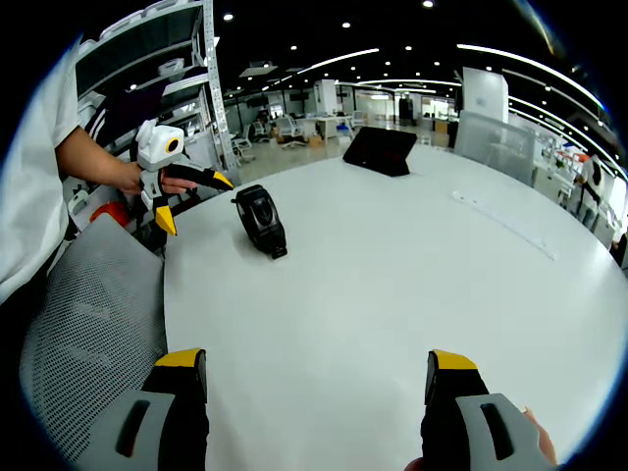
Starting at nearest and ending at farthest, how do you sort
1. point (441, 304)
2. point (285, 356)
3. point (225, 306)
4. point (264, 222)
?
point (285, 356) → point (441, 304) → point (225, 306) → point (264, 222)

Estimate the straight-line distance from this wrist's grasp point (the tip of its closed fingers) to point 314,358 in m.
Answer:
0.06

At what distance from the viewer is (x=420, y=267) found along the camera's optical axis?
24.1 cm

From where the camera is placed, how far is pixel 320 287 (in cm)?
23.5

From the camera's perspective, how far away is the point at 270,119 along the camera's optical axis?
4.78m

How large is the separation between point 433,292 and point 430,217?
6.75 inches

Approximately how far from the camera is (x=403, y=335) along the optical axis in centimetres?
17.6

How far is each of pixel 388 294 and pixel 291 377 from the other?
132 millimetres

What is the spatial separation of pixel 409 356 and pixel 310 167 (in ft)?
1.83

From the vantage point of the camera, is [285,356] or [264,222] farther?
[264,222]

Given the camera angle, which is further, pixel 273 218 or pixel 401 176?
pixel 401 176

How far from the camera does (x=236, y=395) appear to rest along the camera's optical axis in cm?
14.1

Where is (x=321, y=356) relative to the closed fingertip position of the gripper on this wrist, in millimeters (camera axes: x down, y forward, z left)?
(35, 44, 0)

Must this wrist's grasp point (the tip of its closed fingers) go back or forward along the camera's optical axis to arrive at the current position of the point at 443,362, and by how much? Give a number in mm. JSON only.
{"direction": "back", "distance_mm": 43}

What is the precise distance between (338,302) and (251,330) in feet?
0.31

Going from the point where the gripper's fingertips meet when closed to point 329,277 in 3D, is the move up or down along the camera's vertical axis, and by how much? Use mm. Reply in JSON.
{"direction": "up", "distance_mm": 28}

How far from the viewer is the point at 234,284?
0.817 feet

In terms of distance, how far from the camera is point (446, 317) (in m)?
0.18

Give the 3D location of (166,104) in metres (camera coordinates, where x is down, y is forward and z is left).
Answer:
(-0.894, 0.790, 0.929)

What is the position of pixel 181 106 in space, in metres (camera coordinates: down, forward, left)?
(-1.011, 0.975, 0.961)

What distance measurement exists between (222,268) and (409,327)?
0.25 m

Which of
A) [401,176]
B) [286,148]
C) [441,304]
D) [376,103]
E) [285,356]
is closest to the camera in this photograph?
[285,356]

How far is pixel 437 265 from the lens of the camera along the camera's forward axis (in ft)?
0.78

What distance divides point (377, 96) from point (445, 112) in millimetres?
1991

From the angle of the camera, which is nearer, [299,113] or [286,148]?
[286,148]

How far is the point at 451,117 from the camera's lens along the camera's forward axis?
12.468 feet

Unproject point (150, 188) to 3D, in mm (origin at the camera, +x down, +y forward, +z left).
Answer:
(-89, 227, 247)
